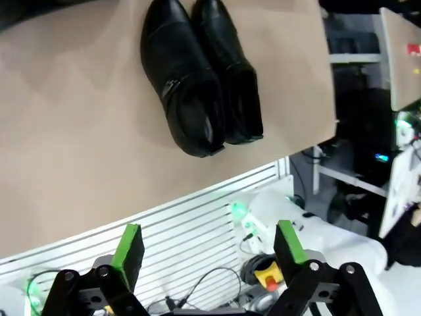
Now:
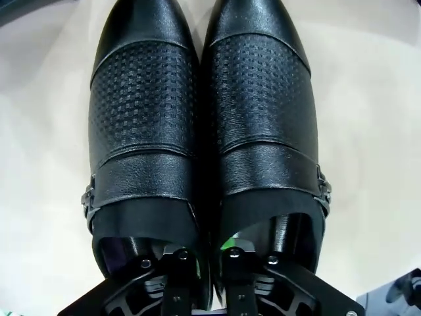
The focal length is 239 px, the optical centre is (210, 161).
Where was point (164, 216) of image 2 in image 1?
[209, 75]
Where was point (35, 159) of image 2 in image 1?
[101, 87]
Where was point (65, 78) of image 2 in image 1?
[119, 40]
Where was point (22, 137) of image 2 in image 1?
[90, 75]
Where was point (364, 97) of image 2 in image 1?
[264, 42]
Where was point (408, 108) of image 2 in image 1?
[290, 45]
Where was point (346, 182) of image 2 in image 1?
[262, 82]
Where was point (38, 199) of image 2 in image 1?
[103, 112]
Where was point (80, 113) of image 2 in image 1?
[131, 58]
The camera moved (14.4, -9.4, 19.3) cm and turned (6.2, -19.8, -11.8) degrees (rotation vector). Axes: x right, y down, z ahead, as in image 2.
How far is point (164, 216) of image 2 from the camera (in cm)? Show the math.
In image 1: (209, 75)
Lens distortion: too large to triangulate
Estimated depth ≈ 10.1 cm
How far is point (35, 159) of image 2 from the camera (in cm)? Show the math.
In image 1: (101, 87)
Lens distortion: too large to triangulate
Estimated depth ≈ 18.4 cm
